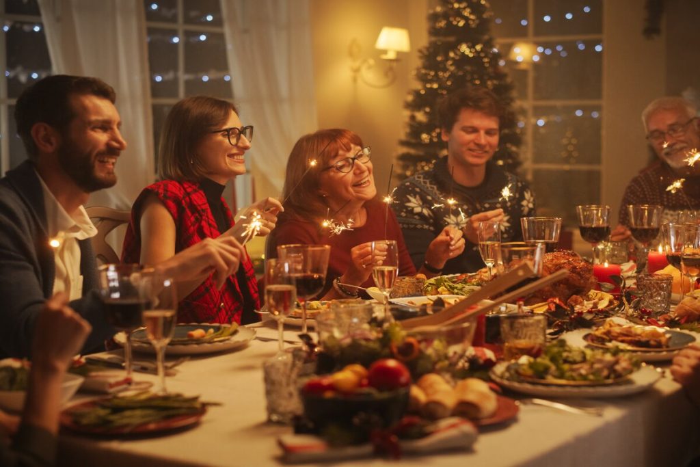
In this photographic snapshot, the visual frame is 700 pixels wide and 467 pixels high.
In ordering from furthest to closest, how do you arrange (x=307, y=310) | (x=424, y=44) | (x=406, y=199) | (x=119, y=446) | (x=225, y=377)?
(x=424, y=44) > (x=406, y=199) > (x=307, y=310) > (x=225, y=377) > (x=119, y=446)

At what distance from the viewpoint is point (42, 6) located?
4750 mm

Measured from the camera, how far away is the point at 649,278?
7.87 feet

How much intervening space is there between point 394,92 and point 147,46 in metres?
2.36

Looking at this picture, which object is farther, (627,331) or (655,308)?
(655,308)

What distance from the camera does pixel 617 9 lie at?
6.40 meters

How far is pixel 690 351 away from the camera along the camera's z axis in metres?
1.62

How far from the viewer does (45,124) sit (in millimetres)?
2232

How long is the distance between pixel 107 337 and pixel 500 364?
2.81 ft

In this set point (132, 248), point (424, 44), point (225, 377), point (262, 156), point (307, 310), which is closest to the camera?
point (225, 377)

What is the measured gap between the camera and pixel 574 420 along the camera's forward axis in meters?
1.38

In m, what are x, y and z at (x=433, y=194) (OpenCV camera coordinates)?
(0.43, -0.20, 4.34)

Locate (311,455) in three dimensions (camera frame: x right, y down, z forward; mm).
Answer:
(-54, 309, 1164)

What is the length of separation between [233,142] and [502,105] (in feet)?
7.03

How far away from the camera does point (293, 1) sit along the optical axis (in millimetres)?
5957

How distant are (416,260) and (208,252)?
7.57ft

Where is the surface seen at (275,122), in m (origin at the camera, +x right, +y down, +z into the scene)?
(-0.52, -0.78, 5.82)

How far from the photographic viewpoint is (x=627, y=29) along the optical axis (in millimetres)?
6383

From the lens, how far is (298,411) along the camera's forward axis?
4.46 feet

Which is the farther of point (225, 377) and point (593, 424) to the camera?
point (225, 377)

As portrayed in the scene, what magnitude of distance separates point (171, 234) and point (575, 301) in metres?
1.26

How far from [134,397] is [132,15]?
161 inches

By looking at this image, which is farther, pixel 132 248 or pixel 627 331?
pixel 132 248
